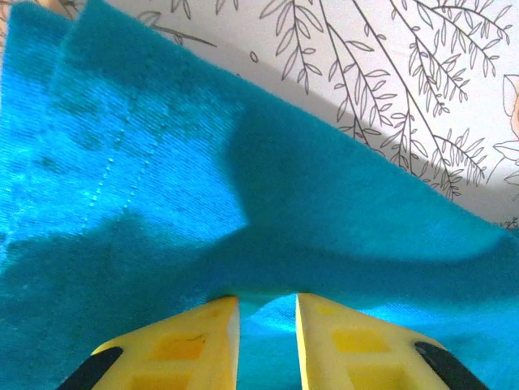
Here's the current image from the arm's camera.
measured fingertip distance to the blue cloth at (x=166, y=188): 1.9 inches
